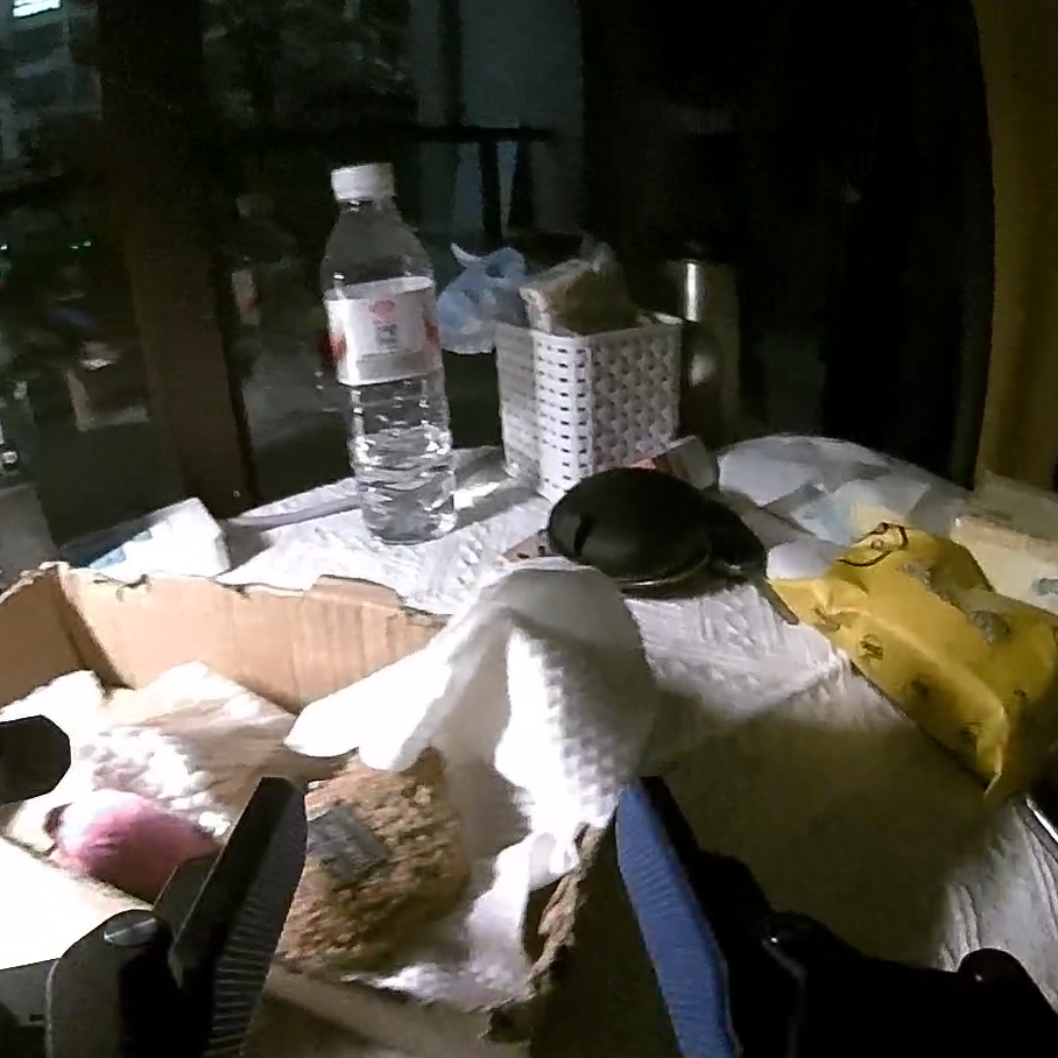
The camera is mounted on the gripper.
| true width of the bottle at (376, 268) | 0.06 m |
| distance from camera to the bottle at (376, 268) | 0.35 m |
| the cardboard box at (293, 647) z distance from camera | 0.27 m |
